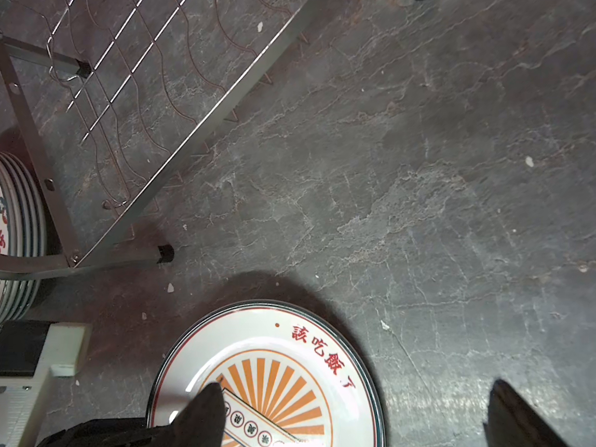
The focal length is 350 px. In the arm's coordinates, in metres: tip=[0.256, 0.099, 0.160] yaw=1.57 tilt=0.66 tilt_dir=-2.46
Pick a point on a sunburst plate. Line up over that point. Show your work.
Sunburst plate: at (290, 389)
Spot straight below the gripper: (453, 298)
Error right in the image ≈ -0.125 m
Error up in the image ≈ -0.078 m
Image right, in the arm's axes = (cos(yaw), sin(yaw)) = (cos(1.57), sin(1.57)) = (0.001, 1.000)
Image up, in the arm's axes = (-sin(yaw), cos(yaw)) = (-1.000, 0.001)
Move = error right × image right + error up × image up = -0.125 × (0.001, 1.000) + (-0.078) × (-1.000, 0.001) = (0.078, -0.125) m
New position = tip + move = (0.256, 0.099) + (0.078, -0.125) = (0.334, -0.026) m
Distance to move = √(0.078² + (-0.125)²) = 0.147 m
Lined up before the move (within 0.02 m)? 0.147 ≥ 0.02, so no
